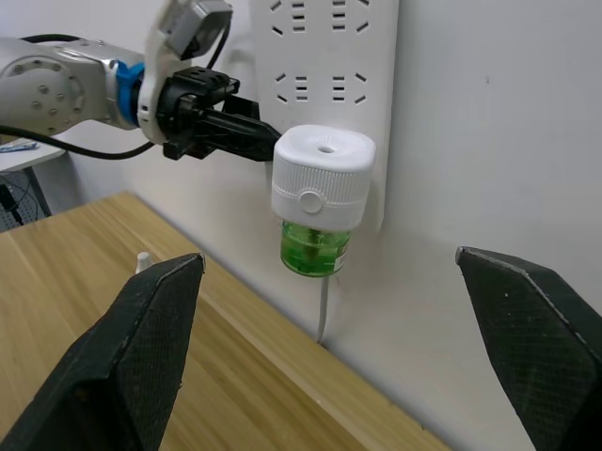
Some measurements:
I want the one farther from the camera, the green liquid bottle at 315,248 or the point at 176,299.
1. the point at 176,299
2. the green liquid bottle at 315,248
2.

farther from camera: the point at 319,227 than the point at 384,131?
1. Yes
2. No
2.

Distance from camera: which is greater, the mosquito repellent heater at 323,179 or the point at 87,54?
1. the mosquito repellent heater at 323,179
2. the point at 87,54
2.

